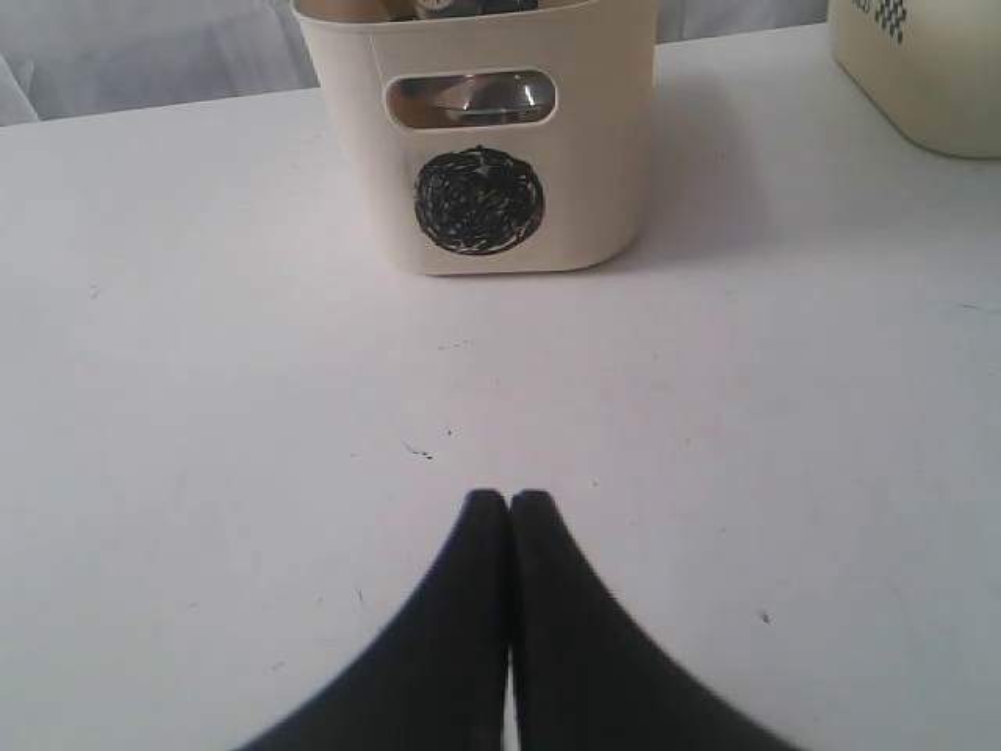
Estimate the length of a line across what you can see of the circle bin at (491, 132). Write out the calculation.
True size ≈ 15.5 cm
Edge pixels: (340, 136), (646, 136)
Size in the image = 646 − 340 = 306 px
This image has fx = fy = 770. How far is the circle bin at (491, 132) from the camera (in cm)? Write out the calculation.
Distance = focal length × true size / size in the image = 770 × 15.5 / 306 = 39.0 cm
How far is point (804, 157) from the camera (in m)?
0.495
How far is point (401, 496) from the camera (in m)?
0.314
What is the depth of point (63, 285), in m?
0.477
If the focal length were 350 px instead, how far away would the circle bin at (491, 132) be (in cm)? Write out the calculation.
Distance = focal length × true size / size in the image = 350 × 15.5 / 306 = 17.7 cm
